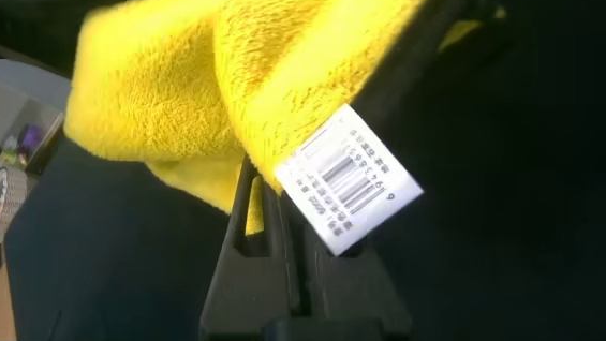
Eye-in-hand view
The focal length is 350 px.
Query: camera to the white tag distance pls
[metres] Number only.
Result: 0.077
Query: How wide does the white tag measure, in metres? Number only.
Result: 0.023
